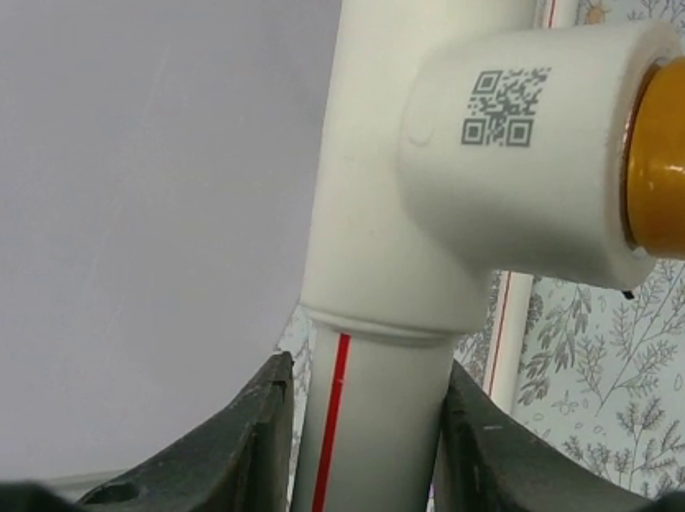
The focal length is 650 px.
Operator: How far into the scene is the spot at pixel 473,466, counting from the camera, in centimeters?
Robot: 9.2 centimeters
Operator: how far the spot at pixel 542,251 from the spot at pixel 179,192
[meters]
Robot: 0.512 meters
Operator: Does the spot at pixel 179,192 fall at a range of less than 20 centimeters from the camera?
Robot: Nope
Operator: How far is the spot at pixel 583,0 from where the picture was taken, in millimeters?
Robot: 511 millimeters
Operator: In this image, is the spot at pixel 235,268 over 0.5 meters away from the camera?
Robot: Yep
